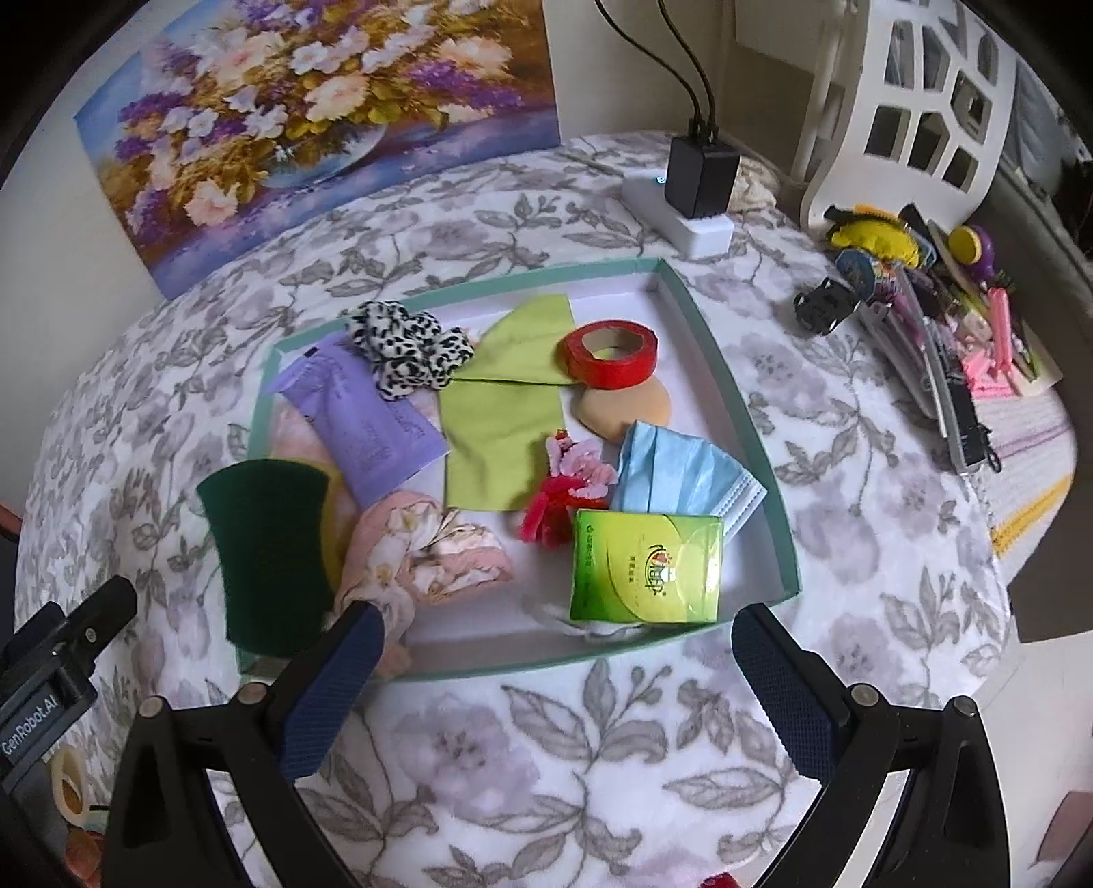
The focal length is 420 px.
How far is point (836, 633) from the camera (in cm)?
18.0
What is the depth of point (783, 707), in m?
0.074
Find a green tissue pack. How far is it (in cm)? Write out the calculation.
Position in the image: (639, 568)
Edge pixels: (643, 622), (649, 513)
Size in the image = √((649 - 643)² + (622 - 513)²) = 109 px
Physical size ≈ 4.5 cm
Depth = focal length · physical size / size in the image = 420 · 4.5 / 109 = 17.3 cm
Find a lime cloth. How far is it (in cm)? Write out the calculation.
Position in the image: (503, 405)
Edge pixels: (439, 401), (560, 404)
Size in the image = √((560 - 439)² + (404 - 401)²) = 121 px
Physical size ≈ 6.9 cm
Depth = focal length · physical size / size in the image = 420 · 6.9 / 121 = 24.0 cm
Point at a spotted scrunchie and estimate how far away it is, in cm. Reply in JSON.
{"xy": [411, 352], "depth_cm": 17.6}
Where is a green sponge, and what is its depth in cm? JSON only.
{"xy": [264, 507], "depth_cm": 15.7}
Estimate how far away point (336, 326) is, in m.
0.250
